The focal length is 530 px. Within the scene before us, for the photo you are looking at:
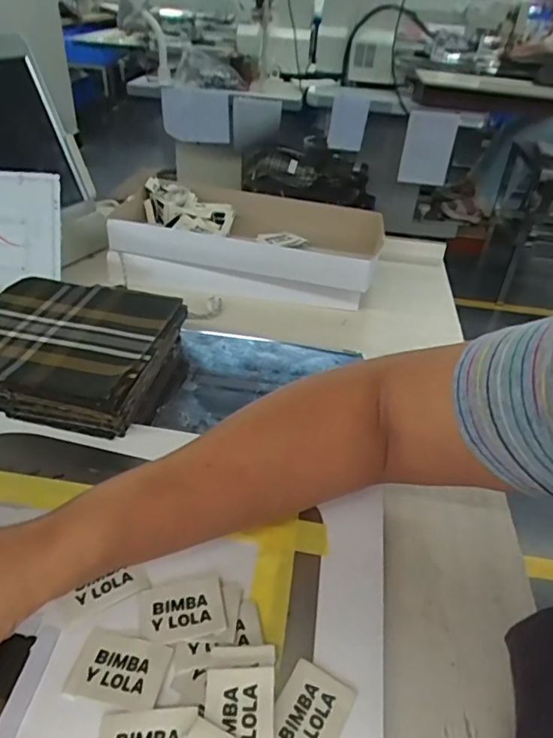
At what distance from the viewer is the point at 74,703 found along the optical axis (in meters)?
0.267

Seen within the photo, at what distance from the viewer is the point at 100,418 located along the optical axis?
0.402 meters

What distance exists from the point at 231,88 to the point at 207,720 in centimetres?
255.1

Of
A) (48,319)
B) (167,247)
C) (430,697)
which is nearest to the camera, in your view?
(430,697)

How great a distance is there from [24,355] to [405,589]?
13.35 inches

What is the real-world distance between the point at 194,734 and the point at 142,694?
3.7 cm

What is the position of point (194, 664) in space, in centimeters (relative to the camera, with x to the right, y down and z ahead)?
(-4.4, 15.8, 28.2)

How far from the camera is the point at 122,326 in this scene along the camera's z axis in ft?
1.538

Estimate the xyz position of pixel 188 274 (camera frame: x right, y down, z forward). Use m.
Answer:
(-0.105, -0.113, 0.629)

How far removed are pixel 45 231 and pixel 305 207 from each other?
33.6cm

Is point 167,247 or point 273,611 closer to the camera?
point 273,611

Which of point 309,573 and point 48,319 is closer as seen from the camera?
point 309,573

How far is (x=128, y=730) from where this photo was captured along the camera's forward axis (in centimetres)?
25.6

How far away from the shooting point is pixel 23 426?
42.0 centimetres

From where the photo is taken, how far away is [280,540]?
34.9 cm

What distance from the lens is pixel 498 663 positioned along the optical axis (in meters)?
0.316

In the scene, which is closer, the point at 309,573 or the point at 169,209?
the point at 309,573

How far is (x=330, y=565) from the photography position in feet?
1.122

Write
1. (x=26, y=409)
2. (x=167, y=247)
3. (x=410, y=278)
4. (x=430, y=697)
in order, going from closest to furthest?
(x=430, y=697), (x=26, y=409), (x=167, y=247), (x=410, y=278)

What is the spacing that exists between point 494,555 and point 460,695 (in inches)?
4.04

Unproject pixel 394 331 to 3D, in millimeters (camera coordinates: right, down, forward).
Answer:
(138, -44, 613)

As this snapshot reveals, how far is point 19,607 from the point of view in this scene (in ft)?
0.802

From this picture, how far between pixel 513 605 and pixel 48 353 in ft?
1.284
